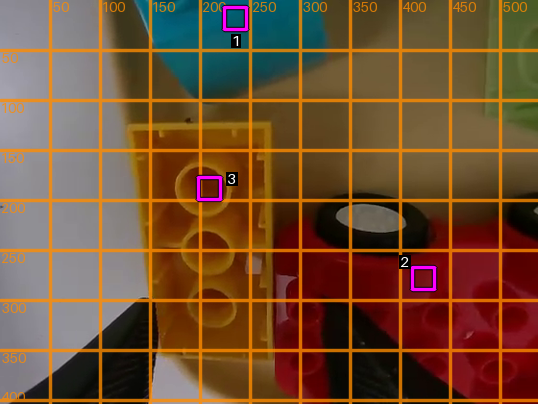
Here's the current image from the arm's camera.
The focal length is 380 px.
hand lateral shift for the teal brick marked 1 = Left: 0.1 cm
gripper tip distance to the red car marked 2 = 4.4 cm
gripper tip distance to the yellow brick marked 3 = 3.4 cm
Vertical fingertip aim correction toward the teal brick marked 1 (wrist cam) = Up
